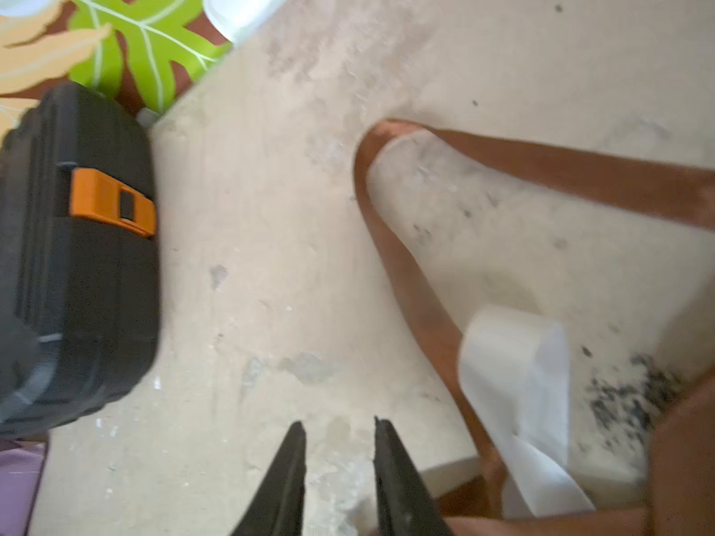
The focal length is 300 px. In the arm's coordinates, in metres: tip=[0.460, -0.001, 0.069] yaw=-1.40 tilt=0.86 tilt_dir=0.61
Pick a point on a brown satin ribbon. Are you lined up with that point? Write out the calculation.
Brown satin ribbon: at (692, 514)
Going straight down, the gripper lands at: (390, 414)
Offset right in the image ≈ 0.096 m
Offset up in the image ≈ -0.020 m
Image right, in the arm's axes = (cos(yaw), sin(yaw)) = (cos(-1.40), sin(-1.40)) = (0.170, -0.985)
Image up, in the arm's axes = (-sin(yaw), cos(yaw)) = (0.985, 0.170)
Move = offset right × image right + offset up × image up = 0.096 × (0.170, -0.985) + (-0.020) × (0.985, 0.170) = (-0.003, -0.098) m
New position = tip + move = (0.460, -0.001) + (-0.003, -0.098) = (0.457, -0.099) m
Distance to move = √((-0.003)² + (-0.098)²) = 0.098 m
Lined up (within 0.02 m)? 0.098 ≥ 0.02, so no
